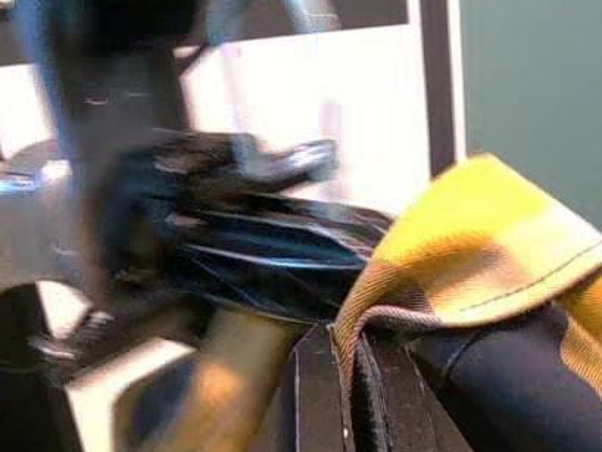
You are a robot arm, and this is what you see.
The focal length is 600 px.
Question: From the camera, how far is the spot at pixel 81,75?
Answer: About 15.5 centimeters.

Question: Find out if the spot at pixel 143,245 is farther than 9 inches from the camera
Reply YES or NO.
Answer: NO

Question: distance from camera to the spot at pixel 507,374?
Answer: 8.9 centimeters.

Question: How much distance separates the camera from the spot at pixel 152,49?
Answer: 16.3 centimeters, roughly.

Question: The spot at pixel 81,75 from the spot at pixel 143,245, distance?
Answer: Around 4.8 centimeters, point to point.

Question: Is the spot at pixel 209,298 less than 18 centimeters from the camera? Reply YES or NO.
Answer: YES

